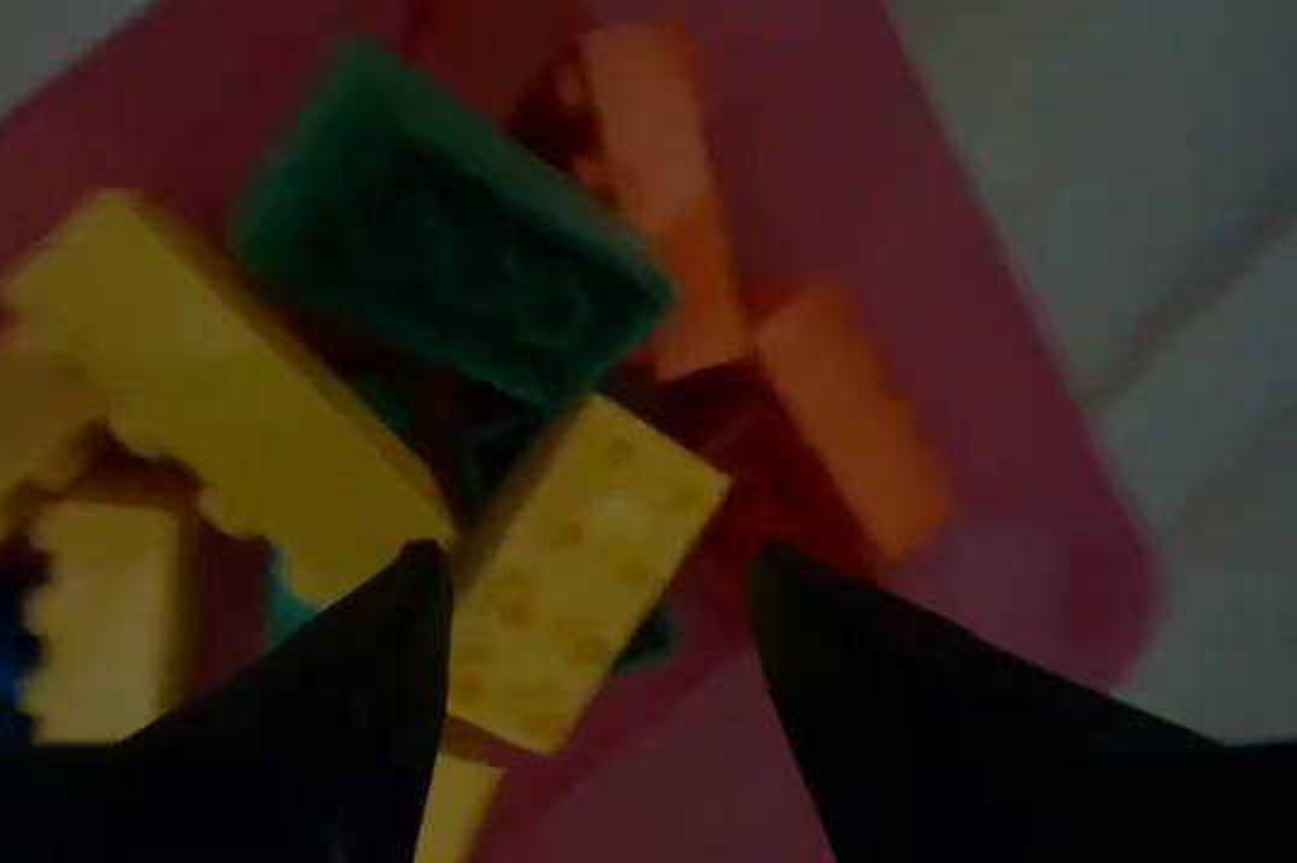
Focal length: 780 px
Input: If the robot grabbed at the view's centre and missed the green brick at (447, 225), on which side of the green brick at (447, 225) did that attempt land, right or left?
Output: Right
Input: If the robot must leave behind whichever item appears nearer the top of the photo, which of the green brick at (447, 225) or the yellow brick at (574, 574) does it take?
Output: The yellow brick
